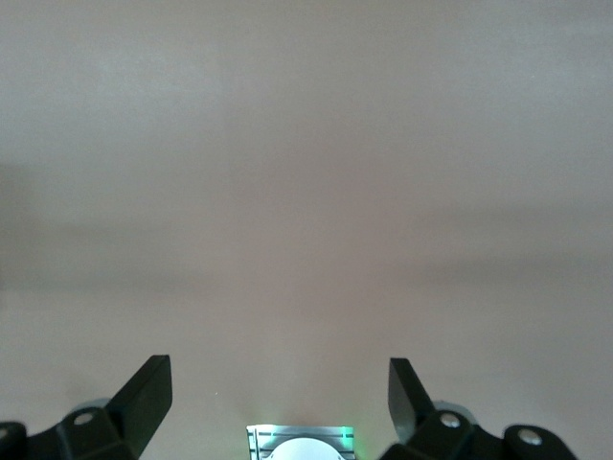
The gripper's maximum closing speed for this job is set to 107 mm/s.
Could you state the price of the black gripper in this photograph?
The price of the gripper cannot be determined from the photograph.

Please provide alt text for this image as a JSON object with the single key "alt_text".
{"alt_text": "Two black gripper fingers in front of a plain pale surface, with a partly visible shiny object between them at the bottom edge."}

the depth at the spot at pixel column 210, row 389? Measure in cm. Round it.
67 cm

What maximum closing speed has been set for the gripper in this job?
The maximum closing speed has been set to 107 mm/s.

Report the depth value at the spot at pixel column 497, row 70. Measure in cm. Round it.
49 cm

Depth reading at the spot at pixel column 564, row 239? Measure in cm. Round it.
55 cm

Guess how far the point at pixel column 278, row 370 is from the lens. Measure in cm. Round it.
65 cm

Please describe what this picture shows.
The picture shows a plain, pale greyish-beige surface with soft shadows, with two black gripper fingers at the lower corners and, between them at the bottom edge, a partly visible shiny object with a rounded white part and a greenish glint.

